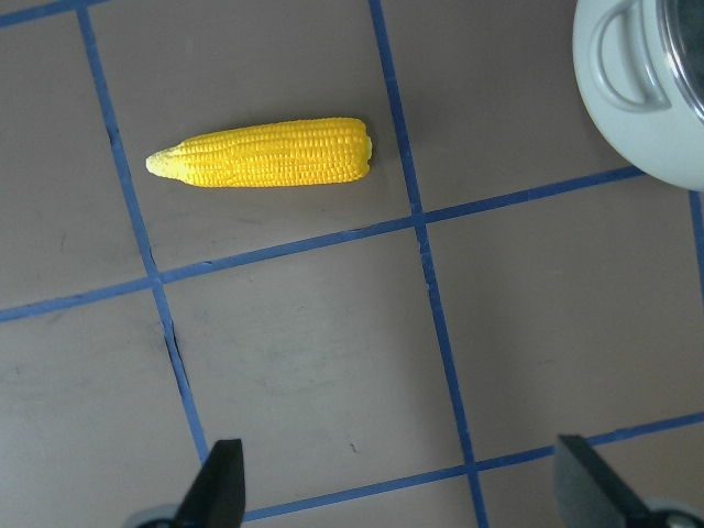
Query: In order to align with the pot handle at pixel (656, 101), should the arm translate left or right?
a: left b: right
Result: b
Query: Is the gripper to the left of the lid in the image?
a: No b: Yes
Result: b
Query: The pot handle — how far ahead of the fingertips along the approach axis?
a: 0.08 metres b: 0.36 metres c: 0.17 metres
Result: c
